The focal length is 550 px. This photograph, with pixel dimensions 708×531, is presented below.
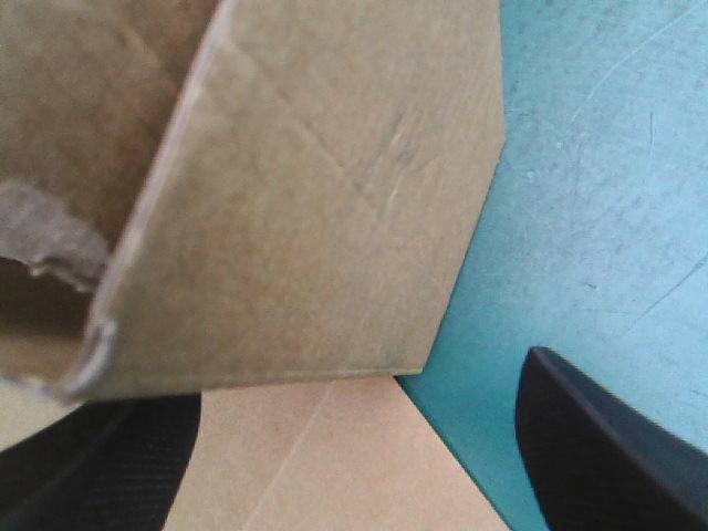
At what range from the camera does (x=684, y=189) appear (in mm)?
203

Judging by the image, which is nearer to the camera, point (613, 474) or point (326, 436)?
point (613, 474)

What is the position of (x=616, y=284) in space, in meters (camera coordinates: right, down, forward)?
(0.098, 0.017, 0.205)

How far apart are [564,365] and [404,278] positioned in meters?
0.049

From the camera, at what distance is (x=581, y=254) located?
0.688ft

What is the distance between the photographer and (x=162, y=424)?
0.331 feet

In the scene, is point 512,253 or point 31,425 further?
point 31,425

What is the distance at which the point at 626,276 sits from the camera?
8.03 inches

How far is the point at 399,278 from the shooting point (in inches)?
5.60

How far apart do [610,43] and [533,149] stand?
0.168 ft

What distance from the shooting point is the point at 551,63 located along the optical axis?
22.5 cm

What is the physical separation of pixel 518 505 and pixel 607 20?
191mm

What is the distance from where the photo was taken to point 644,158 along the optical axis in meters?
0.209

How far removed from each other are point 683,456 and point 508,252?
5.60 inches

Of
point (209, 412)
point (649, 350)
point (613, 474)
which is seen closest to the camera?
point (613, 474)

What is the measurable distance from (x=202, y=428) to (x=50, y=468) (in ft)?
0.578

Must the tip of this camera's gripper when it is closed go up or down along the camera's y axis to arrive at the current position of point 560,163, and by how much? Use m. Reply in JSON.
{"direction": "up", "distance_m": 0.063}

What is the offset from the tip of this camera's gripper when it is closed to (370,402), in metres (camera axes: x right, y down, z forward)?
(0.006, 0.033, 0.098)

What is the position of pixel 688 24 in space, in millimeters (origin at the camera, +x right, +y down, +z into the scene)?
(130, -83, 213)

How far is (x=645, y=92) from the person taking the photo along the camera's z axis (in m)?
0.213

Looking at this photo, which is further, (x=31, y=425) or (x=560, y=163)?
(x=31, y=425)

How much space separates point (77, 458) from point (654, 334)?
191mm

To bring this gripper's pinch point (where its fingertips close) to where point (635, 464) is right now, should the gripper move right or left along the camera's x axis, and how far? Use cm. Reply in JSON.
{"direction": "right", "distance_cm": 3.8}

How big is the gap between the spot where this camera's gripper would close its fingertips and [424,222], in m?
0.047

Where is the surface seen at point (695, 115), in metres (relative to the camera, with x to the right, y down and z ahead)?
(0.128, -0.047, 0.207)

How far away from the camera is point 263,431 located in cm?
23.0

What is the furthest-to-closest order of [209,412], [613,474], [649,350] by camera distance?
[209,412] → [649,350] → [613,474]
